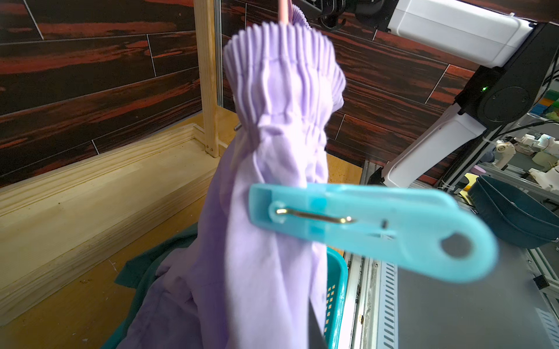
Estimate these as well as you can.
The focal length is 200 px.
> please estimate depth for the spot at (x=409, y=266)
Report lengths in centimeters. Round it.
7 cm
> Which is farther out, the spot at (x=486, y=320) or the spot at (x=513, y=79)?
the spot at (x=486, y=320)
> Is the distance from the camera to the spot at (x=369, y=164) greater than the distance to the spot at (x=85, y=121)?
yes
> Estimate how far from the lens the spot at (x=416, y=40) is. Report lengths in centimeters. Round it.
31 cm
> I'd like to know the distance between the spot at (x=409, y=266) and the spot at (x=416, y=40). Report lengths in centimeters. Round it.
37 cm
